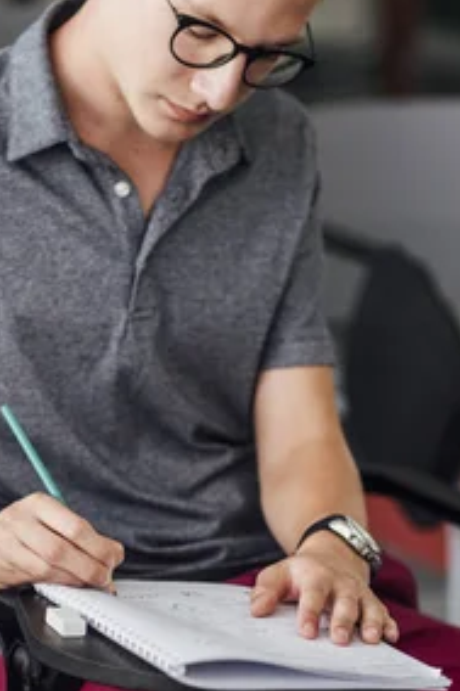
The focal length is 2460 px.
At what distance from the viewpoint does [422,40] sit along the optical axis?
9.49 m

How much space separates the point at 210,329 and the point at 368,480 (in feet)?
0.92

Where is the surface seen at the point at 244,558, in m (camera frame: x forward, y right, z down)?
(2.07, 0.01, 0.18)

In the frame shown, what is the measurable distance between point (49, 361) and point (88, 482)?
0.11m

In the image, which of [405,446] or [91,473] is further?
[405,446]

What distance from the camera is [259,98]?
2169 millimetres

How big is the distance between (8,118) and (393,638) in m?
0.53

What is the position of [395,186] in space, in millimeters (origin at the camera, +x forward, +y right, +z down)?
(3482, 232, -224)

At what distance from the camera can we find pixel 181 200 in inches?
80.2

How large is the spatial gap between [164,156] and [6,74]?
15 centimetres

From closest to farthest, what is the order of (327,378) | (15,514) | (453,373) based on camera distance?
1. (15,514)
2. (327,378)
3. (453,373)

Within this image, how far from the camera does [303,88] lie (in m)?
8.62

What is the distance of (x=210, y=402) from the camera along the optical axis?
6.84ft

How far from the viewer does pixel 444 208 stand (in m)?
3.51

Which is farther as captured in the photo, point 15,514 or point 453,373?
point 453,373

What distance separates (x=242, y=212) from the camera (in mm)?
2090

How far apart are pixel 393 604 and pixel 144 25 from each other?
1.75 feet

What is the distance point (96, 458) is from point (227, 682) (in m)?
0.41

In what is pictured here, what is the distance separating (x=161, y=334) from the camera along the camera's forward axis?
2.03 metres

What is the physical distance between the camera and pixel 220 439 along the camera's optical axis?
2.10m

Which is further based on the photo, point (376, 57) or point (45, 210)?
point (376, 57)

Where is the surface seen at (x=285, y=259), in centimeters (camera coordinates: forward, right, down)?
(210, 5, -7)

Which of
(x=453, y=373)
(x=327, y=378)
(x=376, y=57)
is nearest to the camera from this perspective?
(x=327, y=378)
